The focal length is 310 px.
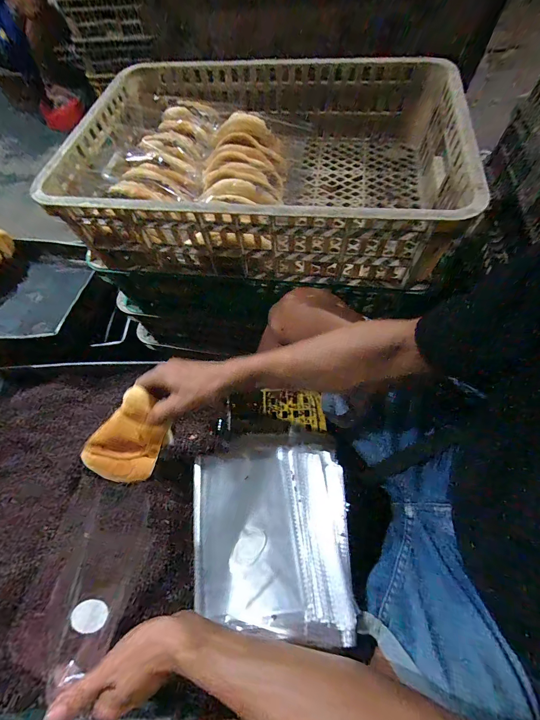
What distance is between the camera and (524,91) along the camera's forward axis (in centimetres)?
40.6

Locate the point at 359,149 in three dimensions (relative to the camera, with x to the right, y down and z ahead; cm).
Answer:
(18.0, -42.5, 62.0)

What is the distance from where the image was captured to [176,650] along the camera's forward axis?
288 mm

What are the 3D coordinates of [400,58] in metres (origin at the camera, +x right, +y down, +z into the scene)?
(0.214, -0.493, 0.503)

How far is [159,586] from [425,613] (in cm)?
31.3

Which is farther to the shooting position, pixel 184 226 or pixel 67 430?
pixel 67 430

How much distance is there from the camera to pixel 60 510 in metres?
0.46

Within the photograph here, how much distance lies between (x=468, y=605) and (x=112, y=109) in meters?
0.92

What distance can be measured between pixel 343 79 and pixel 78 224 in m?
0.53

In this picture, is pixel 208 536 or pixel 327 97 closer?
pixel 208 536

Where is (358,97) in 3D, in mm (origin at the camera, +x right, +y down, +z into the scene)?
(176, -521, 611)

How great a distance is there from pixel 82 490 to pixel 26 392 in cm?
22.5

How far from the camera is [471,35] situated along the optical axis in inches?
18.54

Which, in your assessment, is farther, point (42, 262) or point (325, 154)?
point (42, 262)

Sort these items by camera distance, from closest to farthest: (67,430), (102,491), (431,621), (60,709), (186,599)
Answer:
(60,709), (431,621), (186,599), (102,491), (67,430)

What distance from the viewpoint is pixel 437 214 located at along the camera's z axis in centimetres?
35.1

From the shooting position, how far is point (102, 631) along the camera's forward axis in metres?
0.32

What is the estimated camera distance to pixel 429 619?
0.34 meters

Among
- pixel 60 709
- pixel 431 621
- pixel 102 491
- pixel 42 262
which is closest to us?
pixel 60 709

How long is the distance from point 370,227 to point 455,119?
0.801ft

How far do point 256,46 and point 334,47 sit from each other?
17.5 cm

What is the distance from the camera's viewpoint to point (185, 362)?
16.01 inches

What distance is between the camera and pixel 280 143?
0.62 metres
